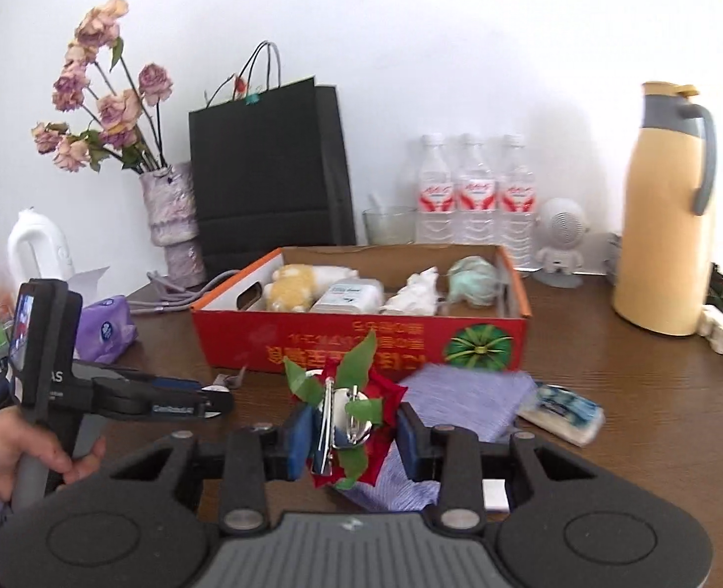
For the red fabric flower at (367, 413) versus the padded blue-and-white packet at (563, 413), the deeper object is the padded blue-and-white packet.
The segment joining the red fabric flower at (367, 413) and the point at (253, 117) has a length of 52.0 cm.
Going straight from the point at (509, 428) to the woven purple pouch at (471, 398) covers 3.6 cm.
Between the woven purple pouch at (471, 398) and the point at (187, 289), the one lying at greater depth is the point at (187, 289).
